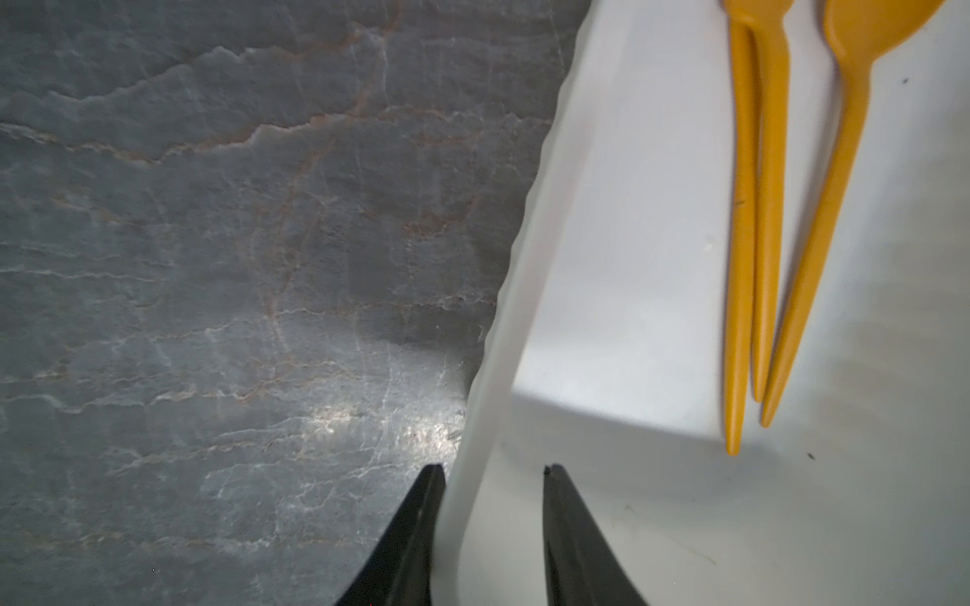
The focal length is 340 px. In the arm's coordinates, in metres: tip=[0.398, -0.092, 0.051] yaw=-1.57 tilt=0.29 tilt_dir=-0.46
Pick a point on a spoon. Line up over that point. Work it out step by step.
Spoon: pixel (867, 26)
Where the gripper would land: (473, 407)
Gap right in the picture ≈ 0.134 m
Gap up in the picture ≈ 0.129 m
Picture right, in the arm's axes = (cos(yaw), sin(yaw)) = (cos(-1.57), sin(-1.57)) = (0.001, -1.000)
Picture up, in the arm's axes = (-sin(yaw), cos(yaw)) = (1.000, 0.001)
Move = gap right × picture right + gap up × picture up = 0.134 × (0.001, -1.000) + 0.129 × (1.000, 0.001) = (0.129, -0.134) m
Target = tip + move = (0.398, -0.092) + (0.129, -0.134) = (0.527, -0.226) m
Distance to move = √(0.129² + (-0.134)²) = 0.186 m
Already lined up (within 0.02 m)? 0.186 ≥ 0.02, so no
